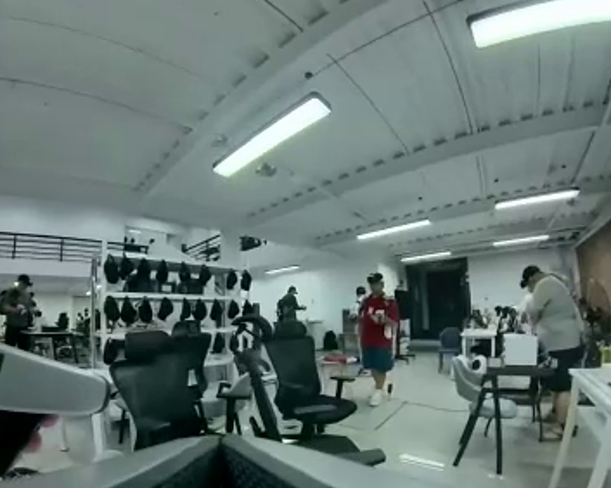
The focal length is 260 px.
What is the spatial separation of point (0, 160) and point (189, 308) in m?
2.579

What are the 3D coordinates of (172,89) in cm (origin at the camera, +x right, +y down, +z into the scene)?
(-89.5, -121.4, 174.3)

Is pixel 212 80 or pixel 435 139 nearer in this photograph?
pixel 212 80

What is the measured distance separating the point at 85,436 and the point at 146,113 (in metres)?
2.872

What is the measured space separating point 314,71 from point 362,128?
84.2 centimetres

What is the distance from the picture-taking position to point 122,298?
194.2 cm

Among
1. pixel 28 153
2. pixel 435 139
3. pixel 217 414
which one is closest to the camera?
pixel 217 414

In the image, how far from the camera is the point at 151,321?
2140mm

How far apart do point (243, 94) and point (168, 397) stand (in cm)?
210.1

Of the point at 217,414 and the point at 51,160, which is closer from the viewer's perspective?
the point at 217,414

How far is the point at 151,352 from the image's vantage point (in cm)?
124.5

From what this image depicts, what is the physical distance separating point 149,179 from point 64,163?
927 mm

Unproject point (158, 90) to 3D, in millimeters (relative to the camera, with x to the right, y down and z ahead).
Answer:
(-995, -1213, 1712)

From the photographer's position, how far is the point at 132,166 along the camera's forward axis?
241.1 cm

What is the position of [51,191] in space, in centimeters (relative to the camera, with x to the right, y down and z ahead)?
(-266.3, -77.0, 206.0)

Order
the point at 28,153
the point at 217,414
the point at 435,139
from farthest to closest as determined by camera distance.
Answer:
1. the point at 435,139
2. the point at 28,153
3. the point at 217,414

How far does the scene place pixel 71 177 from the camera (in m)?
2.197

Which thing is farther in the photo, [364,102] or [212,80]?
[364,102]

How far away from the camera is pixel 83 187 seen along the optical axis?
2366 millimetres

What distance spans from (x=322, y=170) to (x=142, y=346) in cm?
268.7

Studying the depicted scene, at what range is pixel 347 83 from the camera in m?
2.061

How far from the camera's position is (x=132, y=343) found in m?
1.164

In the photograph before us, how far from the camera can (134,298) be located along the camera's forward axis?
205.4 cm
